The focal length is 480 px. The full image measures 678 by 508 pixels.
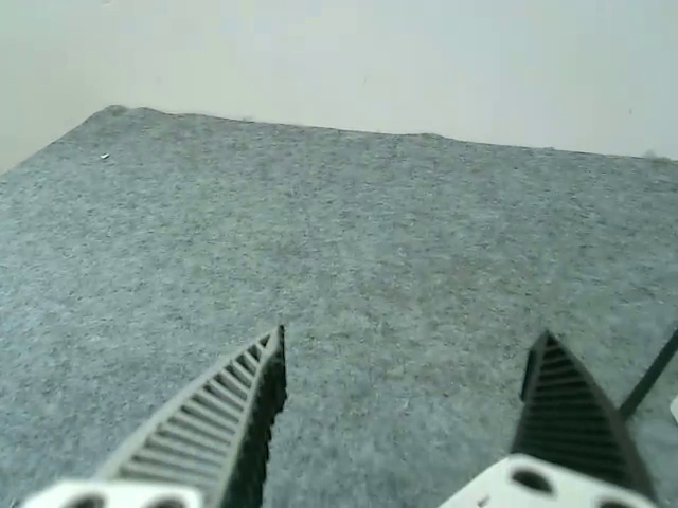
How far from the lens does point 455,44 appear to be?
39.8 cm

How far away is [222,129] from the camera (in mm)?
490

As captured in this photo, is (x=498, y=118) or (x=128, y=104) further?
(x=128, y=104)

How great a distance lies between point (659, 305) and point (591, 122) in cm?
18.9

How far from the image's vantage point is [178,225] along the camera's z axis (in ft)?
1.201

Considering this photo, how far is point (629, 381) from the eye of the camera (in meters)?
0.244

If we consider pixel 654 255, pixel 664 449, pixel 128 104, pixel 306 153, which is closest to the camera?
pixel 664 449

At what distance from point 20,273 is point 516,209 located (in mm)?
359

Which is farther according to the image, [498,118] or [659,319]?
[498,118]

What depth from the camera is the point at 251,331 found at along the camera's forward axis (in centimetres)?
28.1

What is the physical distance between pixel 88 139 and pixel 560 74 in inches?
17.51

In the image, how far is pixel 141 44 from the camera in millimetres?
484

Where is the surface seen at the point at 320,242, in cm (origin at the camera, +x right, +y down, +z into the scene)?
(-1.2, -0.8, 34.1)

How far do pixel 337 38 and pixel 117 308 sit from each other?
290 millimetres

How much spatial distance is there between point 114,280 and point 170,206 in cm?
8.7

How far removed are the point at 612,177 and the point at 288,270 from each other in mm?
272

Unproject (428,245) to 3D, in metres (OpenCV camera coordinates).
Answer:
(0.064, -0.007, 0.333)

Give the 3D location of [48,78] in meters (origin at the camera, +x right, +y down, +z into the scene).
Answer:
(-0.328, -0.200, 0.545)

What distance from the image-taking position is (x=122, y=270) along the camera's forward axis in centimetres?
33.0

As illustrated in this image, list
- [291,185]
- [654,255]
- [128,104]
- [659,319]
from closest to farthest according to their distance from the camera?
[659,319], [654,255], [291,185], [128,104]

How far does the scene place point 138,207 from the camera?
388 mm

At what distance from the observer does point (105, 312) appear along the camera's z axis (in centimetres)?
30.0

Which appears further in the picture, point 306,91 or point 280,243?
point 306,91
